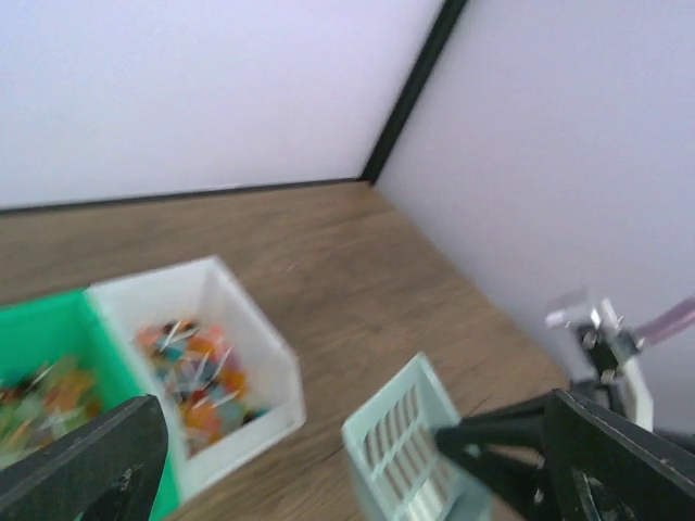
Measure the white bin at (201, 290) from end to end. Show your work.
Physical size ~ 18.6 cm
Edges: (165, 267), (252, 457)
Size in the image = sqrt((252 - 165)**2 + (457 - 267)**2) = 209 px
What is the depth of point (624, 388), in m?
0.199
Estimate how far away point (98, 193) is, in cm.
55.9
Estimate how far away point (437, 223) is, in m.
0.823
